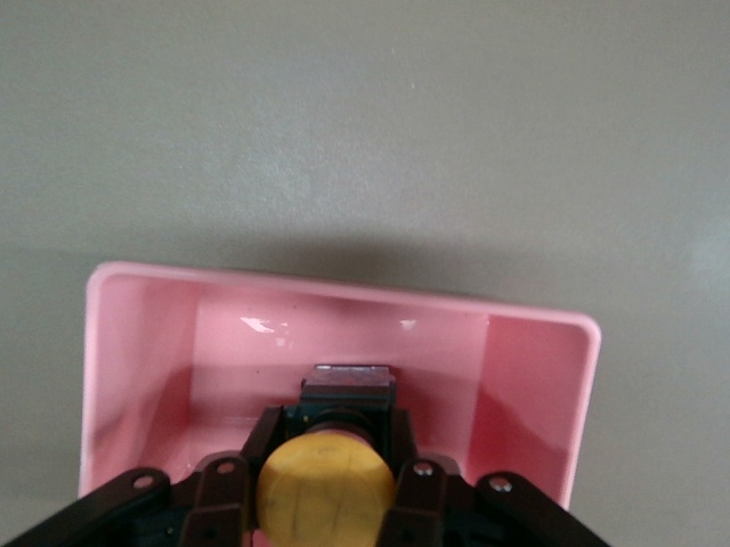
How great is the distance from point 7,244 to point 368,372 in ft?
0.53

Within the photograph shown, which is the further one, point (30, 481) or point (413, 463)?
point (30, 481)

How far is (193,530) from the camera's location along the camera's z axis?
88mm

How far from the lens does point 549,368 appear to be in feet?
0.50

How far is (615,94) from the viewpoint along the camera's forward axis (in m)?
0.19

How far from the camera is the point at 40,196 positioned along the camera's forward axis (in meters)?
0.18

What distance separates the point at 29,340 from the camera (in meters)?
0.19

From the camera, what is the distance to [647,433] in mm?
214

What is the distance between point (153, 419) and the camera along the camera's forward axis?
156 millimetres

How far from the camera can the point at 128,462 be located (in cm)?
14.1

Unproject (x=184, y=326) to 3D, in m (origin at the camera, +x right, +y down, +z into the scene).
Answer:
(-0.073, 0.020, 0.175)

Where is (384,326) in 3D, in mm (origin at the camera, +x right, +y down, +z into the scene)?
(8, 23, 197)

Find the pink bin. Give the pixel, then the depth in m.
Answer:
(537,389), 0.159 m

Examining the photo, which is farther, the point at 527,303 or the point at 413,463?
the point at 527,303

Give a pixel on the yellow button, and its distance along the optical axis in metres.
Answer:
(325, 490), 0.116 metres

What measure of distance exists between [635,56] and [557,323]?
0.13 meters

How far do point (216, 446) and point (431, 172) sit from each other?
0.15 m

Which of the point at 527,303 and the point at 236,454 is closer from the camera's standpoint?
the point at 236,454

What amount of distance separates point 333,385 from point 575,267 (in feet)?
0.40
